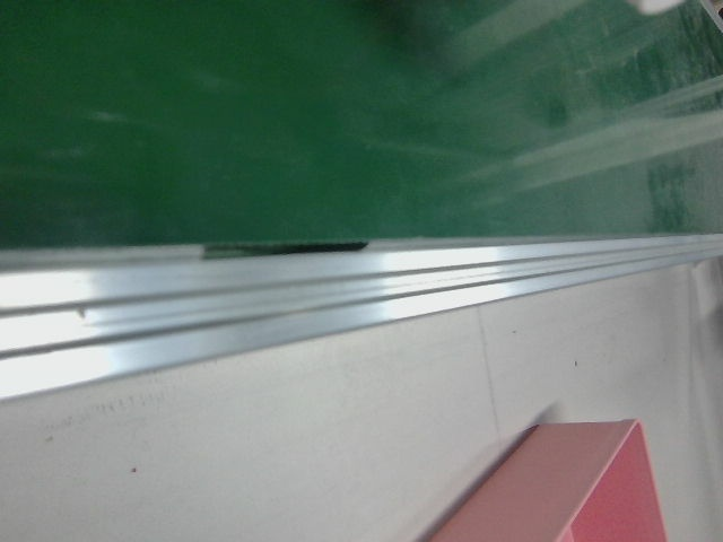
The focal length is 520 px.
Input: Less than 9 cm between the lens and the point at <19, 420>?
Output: No
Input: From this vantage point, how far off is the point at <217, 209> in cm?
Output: 10.2
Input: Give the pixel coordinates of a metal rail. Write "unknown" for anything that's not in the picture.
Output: <339, 293>
